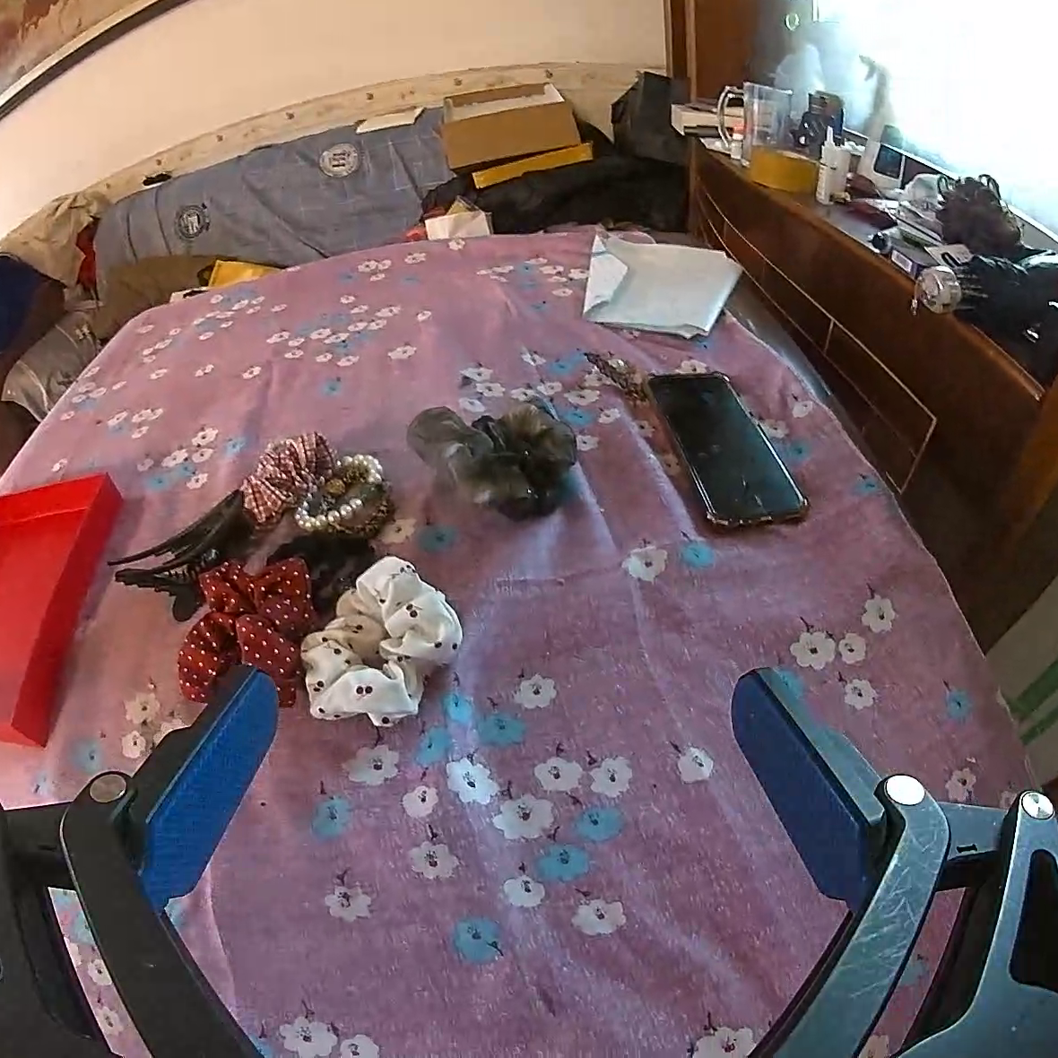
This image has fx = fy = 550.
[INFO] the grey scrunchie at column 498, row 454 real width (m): 0.09
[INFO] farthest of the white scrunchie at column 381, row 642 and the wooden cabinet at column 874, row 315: wooden cabinet
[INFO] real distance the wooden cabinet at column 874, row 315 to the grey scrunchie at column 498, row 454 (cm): 46
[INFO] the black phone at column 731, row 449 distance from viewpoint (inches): 14
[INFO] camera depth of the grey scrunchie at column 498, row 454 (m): 0.32
